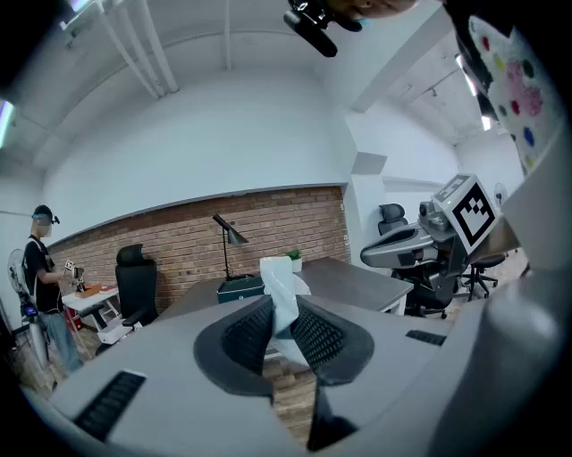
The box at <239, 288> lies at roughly 64.5 centimeters from the camera.
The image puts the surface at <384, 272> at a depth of 118.0 centimeters.
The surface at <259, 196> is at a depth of 115.6 centimeters.
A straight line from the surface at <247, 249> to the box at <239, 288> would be 49.8 centimeters long.
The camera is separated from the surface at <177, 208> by 100.0 centimeters.
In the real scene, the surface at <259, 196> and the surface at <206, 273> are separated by 81.6 centimeters, point to point.
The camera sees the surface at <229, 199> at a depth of 110.1 centimeters.
